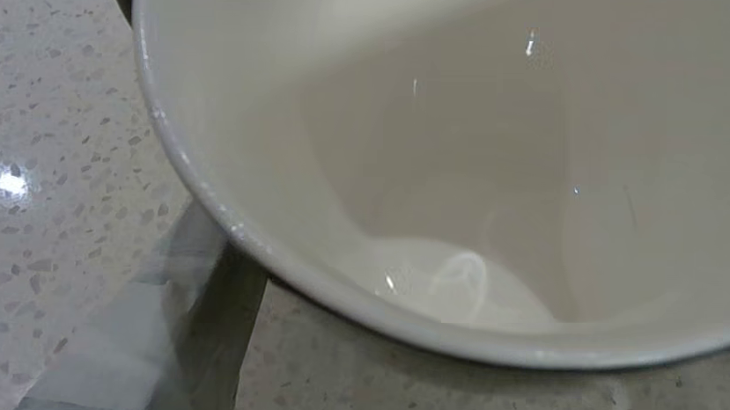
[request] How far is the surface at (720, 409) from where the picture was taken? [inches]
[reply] From the lens, the surface at (720, 409) is about 5.2 inches away.
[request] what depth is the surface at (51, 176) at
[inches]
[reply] The surface at (51, 176) has a depth from the camera of 7.4 inches.
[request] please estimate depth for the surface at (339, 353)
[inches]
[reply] In this image, the depth of the surface at (339, 353) is roughly 6.0 inches.
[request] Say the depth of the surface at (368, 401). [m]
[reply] The camera is separated from the surface at (368, 401) by 0.146 meters.
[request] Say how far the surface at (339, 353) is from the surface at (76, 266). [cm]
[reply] The actual distance between the surface at (339, 353) and the surface at (76, 266) is close to 8.1 centimeters.
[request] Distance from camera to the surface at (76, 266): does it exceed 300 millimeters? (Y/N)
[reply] N
